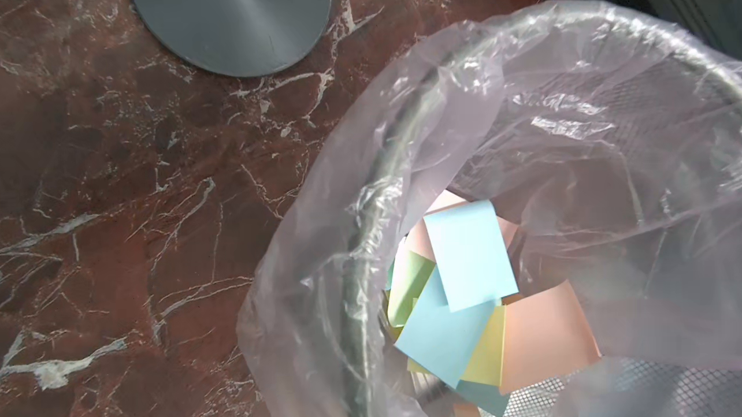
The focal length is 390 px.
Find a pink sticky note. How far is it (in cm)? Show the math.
Pixel: (551, 347)
Endpoints: (503, 352), (586, 320)
Size in pixels = √((586 - 503)² + (352 - 320)²) = 89 px
Real size ≈ 5.9 cm
Depth = focal length × real size / size in pixels = 390 × 5.9 / 89 = 25.9 cm
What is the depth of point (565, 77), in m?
0.171
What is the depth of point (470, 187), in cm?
28.7
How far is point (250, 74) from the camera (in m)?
0.383
